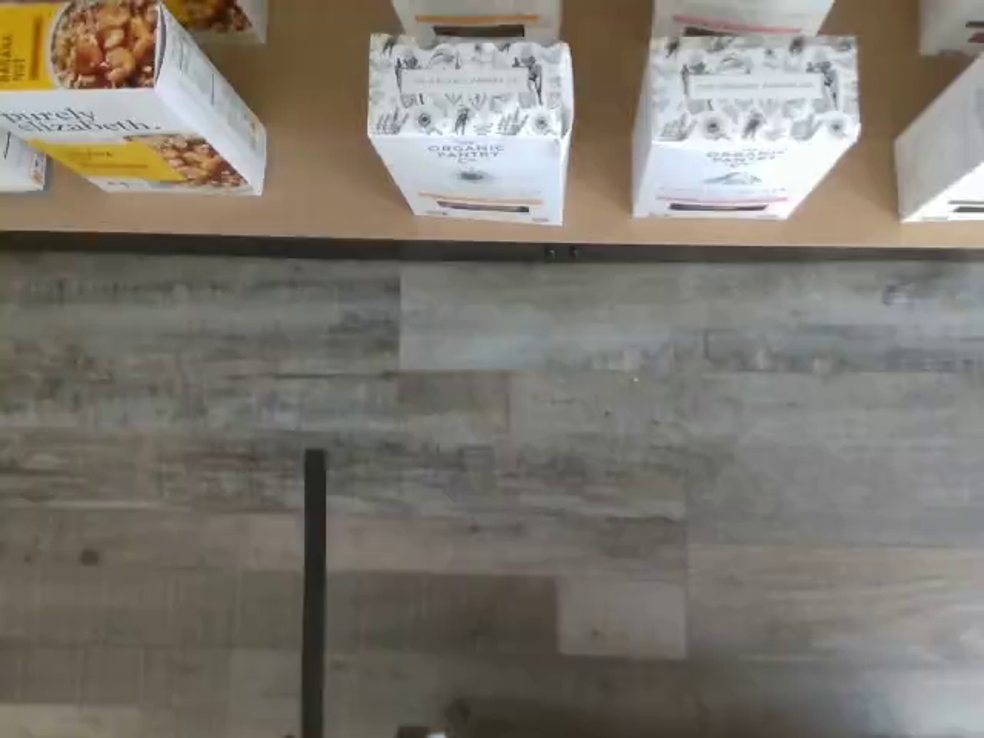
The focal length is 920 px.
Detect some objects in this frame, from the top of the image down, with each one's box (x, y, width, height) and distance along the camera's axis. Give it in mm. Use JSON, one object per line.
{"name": "yellow and white box", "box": [0, 0, 266, 195], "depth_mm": 559}
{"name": "white patterned box", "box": [633, 35, 228, 185], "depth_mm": 550}
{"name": "white patterned box", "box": [367, 35, 206, 189], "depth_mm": 558}
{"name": "white patterned box", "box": [895, 58, 89, 163], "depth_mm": 636}
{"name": "yellow and white box", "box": [0, 132, 46, 60], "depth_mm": 729}

